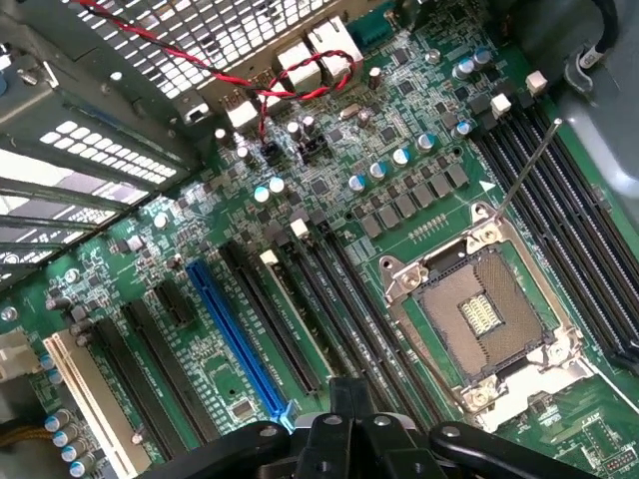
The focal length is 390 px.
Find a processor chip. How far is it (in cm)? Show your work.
Position in the image: (477, 308)
Opposite edges: (452, 268), (511, 363)
Span in pixels = sqrt((511 - 452)^2 + (363 - 268)^2) = 112 px
Real span: about 5.8 cm
Depth = focal length * real span / span in pixels = 390 * 5.8 / 112 = 20.2 cm
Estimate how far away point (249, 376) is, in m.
0.20
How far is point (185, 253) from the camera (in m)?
0.21
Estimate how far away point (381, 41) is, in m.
0.21
